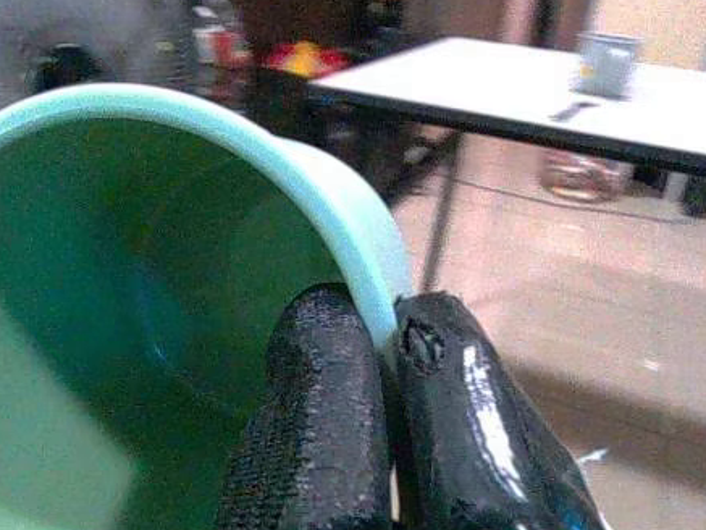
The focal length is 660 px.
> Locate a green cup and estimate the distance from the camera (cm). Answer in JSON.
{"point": [113, 346], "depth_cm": 14.5}
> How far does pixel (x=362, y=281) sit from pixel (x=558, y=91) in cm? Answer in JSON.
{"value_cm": 94.6}
